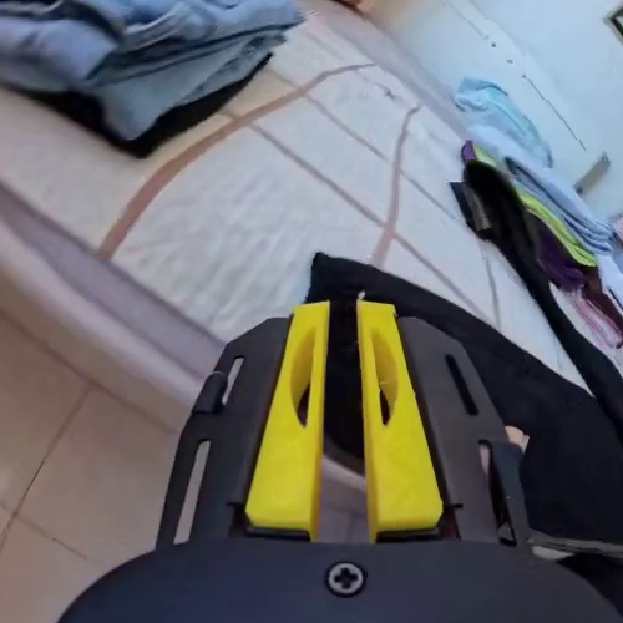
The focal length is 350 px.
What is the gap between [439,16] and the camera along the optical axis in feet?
6.559

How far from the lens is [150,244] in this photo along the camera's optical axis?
0.279 m

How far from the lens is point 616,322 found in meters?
0.925

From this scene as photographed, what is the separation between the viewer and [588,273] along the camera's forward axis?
0.905 m

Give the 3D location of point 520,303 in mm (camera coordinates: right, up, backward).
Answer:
(411, 16, -617)

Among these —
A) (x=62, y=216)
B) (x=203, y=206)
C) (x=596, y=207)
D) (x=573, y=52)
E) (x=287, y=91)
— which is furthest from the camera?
(x=596, y=207)

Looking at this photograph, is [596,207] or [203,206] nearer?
[203,206]

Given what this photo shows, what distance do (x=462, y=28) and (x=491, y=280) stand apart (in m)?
2.687

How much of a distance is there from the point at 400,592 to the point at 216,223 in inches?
12.71

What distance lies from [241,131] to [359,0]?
93.41 inches

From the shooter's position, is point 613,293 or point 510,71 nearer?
point 613,293

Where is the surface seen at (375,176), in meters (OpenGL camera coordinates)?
(0.101, 0.218, -0.534)

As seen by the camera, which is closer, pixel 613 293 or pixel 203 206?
pixel 203 206

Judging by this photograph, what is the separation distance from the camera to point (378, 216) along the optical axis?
1.521ft

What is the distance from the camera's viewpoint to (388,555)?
4.9 centimetres

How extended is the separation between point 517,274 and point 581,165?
280.0cm

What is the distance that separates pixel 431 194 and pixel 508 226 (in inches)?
7.89

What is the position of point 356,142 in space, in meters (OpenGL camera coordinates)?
(0.077, 0.298, -0.574)

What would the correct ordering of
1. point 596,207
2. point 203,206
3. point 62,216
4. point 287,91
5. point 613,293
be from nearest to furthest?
point 62,216 < point 203,206 < point 287,91 < point 613,293 < point 596,207

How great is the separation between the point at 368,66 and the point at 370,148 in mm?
687

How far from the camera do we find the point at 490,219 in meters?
0.666

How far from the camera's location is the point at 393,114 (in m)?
0.825

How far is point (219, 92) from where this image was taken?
382mm
